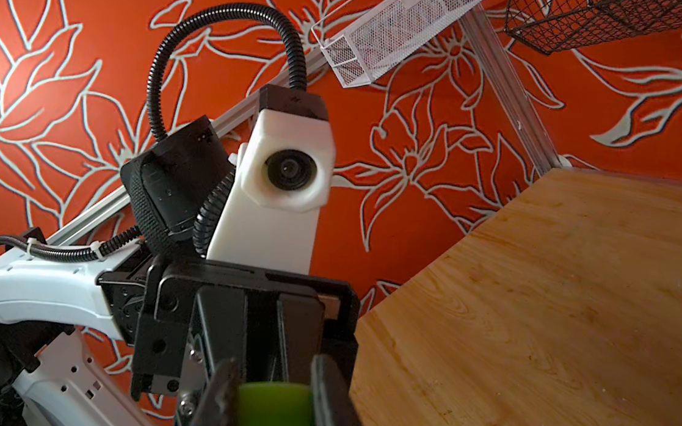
The 3D distance between the spot at (x=451, y=328) and the spot at (x=376, y=347) comes to 13 cm.
The scene depth at the spot at (x=372, y=182) is 83 cm.
The spot at (x=488, y=53) is at a depth of 83 cm.
The distance from the camera to the spot at (x=41, y=189) is 65 cm.
Comparing how far the spot at (x=376, y=347) and the spot at (x=435, y=378) are from the camera, the farther is the spot at (x=376, y=347).
The direct distance between the spot at (x=41, y=189) and the spot at (x=39, y=16) works out to 28 cm.
From the spot at (x=372, y=182) to the spot at (x=488, y=53) it is 33 cm.
